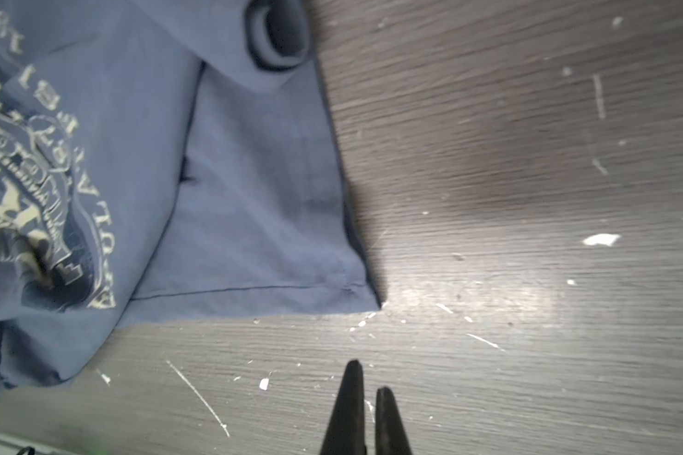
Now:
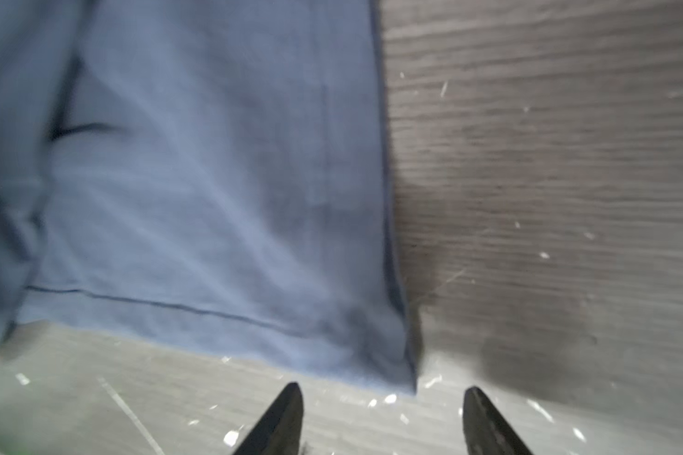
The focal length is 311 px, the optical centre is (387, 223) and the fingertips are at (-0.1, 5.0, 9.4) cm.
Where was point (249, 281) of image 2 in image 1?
[273, 260]
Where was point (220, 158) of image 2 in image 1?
[251, 183]
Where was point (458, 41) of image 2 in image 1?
[361, 109]
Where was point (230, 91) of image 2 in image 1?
[253, 147]
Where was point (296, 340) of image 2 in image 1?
[306, 290]
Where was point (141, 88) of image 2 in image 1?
[205, 150]
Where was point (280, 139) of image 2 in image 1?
[283, 168]
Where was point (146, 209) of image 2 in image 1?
[208, 227]
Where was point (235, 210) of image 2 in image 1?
[261, 212]
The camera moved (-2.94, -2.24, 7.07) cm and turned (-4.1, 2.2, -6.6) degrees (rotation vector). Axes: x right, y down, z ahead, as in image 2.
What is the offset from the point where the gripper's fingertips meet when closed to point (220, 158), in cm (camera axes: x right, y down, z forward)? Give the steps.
In image 1: (251, 183)
Lens distortion: small, but non-square pixels can throw off triangulation
Estimated depth ≈ 9.4 cm
Right of the camera ≈ -5.0 cm
Down from the camera ≈ -1.8 cm
From the fingertips = (right, down, depth) - fingertips = (-5.0, -1.8, 9.4) - (-0.1, 5.0, 9.4) = (-4.9, -6.8, 0.0) cm
Is that point where the fingertips would close? no
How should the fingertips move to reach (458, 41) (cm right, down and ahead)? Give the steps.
In image 1: (361, 109)
Lens distortion: small
With the camera's turn undone = (361, 109) rotated by (4.1, -2.2, 6.6) degrees = (363, 80)
Parallax in x = 363 - 458 = -95 px
Pixels from centre = 363 - 387 = -24 px
Depth = (focal length × move right - pixels from centre × move ahead) / parallax = (311 × (-2.94) - (-24) × 7.07) / (-95) = (-914.34 - (-169.68)) / (-95) = -744.66 / (-95) = 7.8 cm
Right of the camera ≈ 1.8 cm
Down from the camera ≈ -4.3 cm
From the fingertips = (right, down, depth) - fingertips = (1.8, -4.3, 7.8) - (-0.1, 5.0, 9.4) = (1.9, -9.3, -1.6) cm
Is that point where the fingertips would close? no
